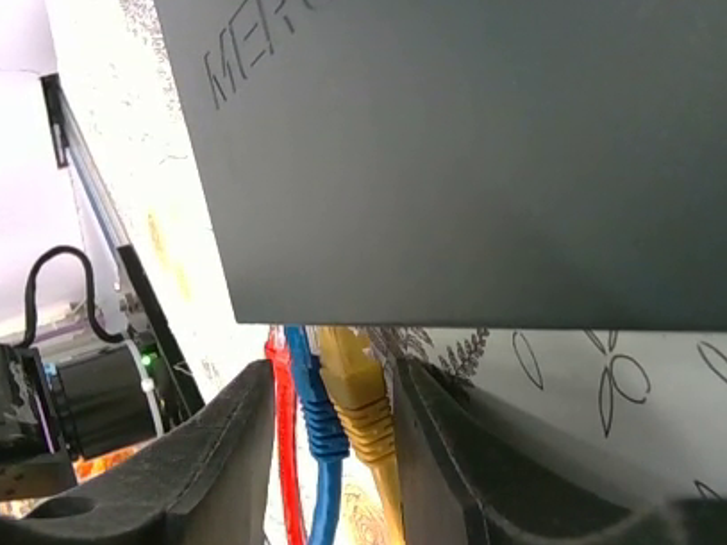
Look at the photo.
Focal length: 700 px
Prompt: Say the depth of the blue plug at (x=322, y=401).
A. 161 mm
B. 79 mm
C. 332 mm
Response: A.

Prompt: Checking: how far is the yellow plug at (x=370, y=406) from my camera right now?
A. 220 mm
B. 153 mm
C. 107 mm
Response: B.

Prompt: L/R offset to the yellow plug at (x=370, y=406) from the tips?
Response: Right 8 mm

